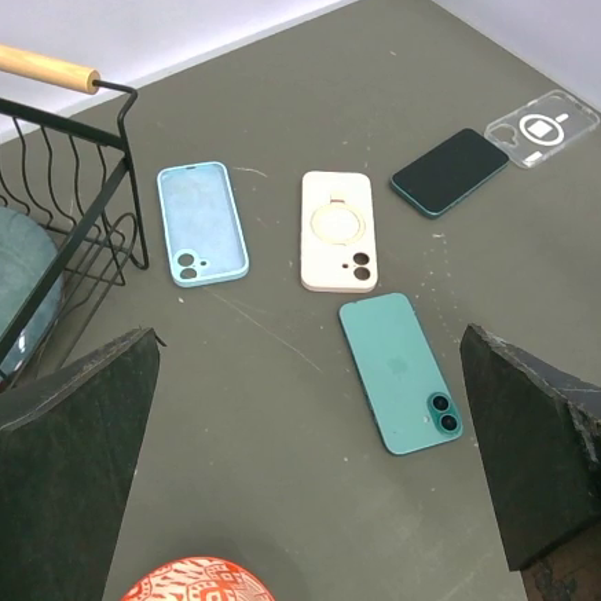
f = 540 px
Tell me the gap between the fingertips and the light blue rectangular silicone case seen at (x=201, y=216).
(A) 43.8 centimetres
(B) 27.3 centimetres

(A) 43.8 centimetres

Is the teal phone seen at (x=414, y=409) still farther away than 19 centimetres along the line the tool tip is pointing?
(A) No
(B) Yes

(A) No

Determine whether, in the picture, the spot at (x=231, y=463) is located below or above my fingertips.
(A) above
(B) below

(B) below

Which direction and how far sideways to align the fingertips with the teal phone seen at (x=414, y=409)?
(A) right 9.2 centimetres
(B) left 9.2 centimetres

(A) right 9.2 centimetres

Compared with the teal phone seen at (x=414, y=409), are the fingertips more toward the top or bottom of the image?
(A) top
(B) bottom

(A) top

